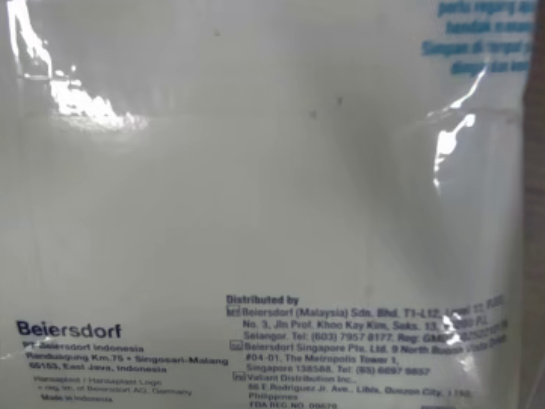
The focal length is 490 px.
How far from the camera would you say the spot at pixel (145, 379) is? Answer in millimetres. Looks like 67 mm.
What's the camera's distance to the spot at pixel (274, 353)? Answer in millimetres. Estimated at 66 mm.
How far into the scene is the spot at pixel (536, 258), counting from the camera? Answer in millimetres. Estimated at 147 mm.
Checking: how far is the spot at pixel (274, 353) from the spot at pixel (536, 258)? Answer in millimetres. The distance is about 110 mm.
